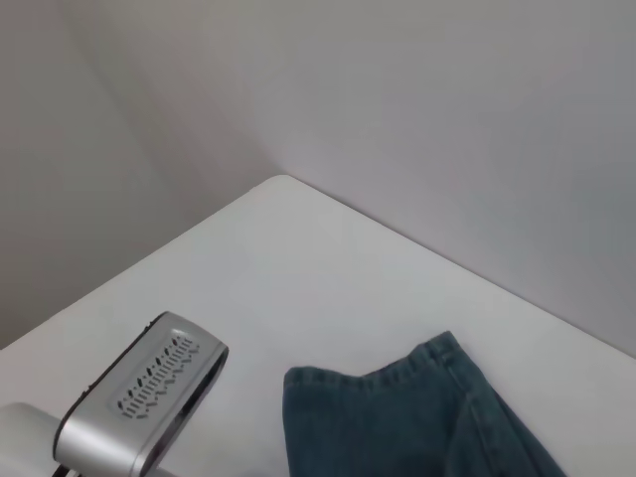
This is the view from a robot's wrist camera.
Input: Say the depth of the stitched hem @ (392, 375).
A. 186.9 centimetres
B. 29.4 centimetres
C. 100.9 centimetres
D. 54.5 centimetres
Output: D. 54.5 centimetres
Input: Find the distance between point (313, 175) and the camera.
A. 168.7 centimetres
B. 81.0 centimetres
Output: B. 81.0 centimetres
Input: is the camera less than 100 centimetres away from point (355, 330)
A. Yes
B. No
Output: A. Yes
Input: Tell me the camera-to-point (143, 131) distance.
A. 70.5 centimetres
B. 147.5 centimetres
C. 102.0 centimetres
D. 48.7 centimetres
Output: B. 147.5 centimetres
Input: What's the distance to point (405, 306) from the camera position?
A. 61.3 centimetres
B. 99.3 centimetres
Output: A. 61.3 centimetres
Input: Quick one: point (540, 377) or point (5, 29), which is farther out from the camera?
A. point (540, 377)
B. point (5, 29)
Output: B. point (5, 29)
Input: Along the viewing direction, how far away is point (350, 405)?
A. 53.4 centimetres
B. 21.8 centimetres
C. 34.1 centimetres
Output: A. 53.4 centimetres
